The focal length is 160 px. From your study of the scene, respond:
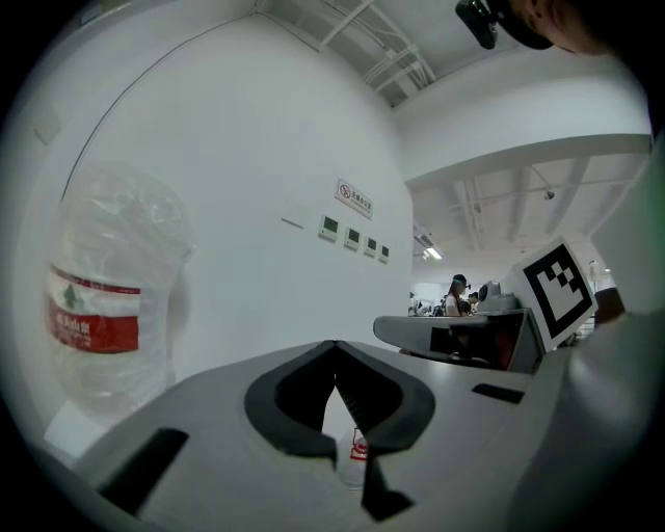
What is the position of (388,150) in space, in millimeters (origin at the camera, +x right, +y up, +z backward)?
(438, 889, -1015)

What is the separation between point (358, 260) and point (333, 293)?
8.28 inches

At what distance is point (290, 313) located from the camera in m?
0.510

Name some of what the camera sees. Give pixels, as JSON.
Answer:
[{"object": "jug", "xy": [104, 302]}]

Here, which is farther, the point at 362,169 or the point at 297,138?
the point at 362,169

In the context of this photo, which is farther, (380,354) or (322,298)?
(322,298)

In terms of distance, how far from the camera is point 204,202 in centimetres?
35.4

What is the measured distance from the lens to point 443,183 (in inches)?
40.30

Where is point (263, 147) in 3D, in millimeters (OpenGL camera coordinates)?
(-243, 423, -458)

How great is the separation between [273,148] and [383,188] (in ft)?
2.289

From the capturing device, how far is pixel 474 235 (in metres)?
3.571

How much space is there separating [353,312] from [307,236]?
39.5cm

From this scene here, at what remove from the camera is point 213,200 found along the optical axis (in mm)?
370

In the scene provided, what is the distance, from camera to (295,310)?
52.2 centimetres

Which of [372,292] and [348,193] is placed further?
[372,292]

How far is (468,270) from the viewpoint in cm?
460.3

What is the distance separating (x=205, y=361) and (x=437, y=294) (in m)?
6.418

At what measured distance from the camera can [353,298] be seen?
27.47 inches
